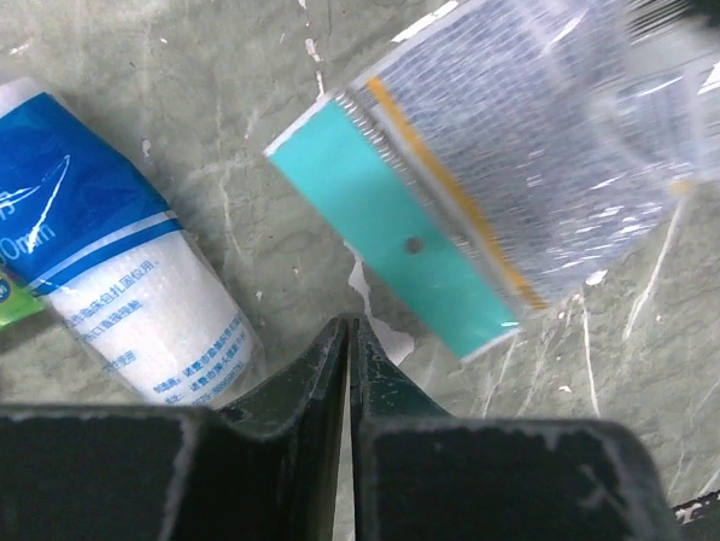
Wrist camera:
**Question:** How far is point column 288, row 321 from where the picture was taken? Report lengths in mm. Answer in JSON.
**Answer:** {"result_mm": 148}

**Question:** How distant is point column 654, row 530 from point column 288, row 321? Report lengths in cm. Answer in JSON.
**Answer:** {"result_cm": 12.6}

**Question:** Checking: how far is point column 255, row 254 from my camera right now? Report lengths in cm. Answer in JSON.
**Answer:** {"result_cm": 13.9}

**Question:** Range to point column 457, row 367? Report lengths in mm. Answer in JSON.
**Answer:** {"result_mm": 168}

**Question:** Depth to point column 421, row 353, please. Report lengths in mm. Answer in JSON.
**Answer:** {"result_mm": 163}

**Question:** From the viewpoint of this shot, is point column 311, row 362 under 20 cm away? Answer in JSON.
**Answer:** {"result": true}

